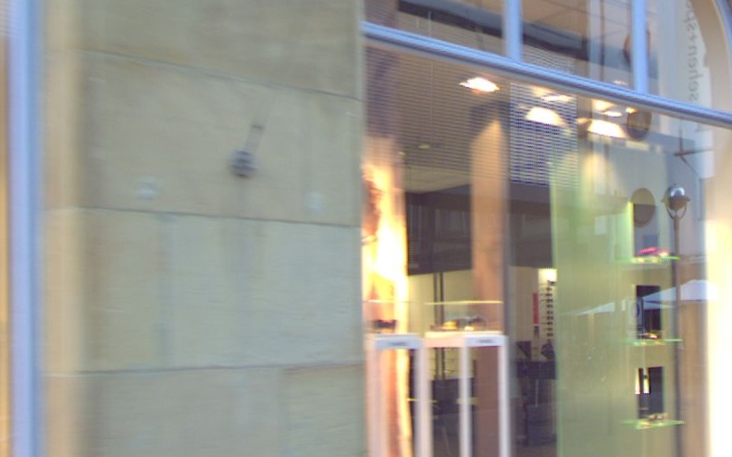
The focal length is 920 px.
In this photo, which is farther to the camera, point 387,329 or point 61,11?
point 387,329

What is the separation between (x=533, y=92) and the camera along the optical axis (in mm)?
4417

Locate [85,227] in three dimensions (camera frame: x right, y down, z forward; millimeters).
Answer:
(-785, 0, 2603)

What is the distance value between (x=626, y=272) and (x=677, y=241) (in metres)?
0.40

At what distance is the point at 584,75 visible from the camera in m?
4.28

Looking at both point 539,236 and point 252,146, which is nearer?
point 252,146

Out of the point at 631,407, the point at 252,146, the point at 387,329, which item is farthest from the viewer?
the point at 631,407

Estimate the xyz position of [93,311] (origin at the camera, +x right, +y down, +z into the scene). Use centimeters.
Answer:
(-76, 23, 258)

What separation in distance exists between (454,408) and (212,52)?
809 cm

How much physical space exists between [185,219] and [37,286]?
18.2 inches

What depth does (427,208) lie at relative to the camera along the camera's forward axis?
531 inches

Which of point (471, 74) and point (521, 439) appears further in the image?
point (521, 439)

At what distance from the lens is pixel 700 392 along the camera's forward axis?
5170mm

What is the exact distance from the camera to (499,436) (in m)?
12.3

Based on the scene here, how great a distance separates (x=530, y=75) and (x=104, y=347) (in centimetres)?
230

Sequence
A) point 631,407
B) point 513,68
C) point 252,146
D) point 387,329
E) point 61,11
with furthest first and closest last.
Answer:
point 631,407 > point 513,68 > point 387,329 > point 252,146 > point 61,11

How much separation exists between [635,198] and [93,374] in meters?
3.70

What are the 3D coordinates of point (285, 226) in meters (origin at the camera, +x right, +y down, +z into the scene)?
(-0.26, 0.00, 3.00)

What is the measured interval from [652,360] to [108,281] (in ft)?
12.2

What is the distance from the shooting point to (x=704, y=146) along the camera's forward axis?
17.8ft

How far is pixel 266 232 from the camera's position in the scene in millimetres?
2938

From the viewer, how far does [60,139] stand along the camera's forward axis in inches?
104

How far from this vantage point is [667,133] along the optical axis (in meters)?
5.13
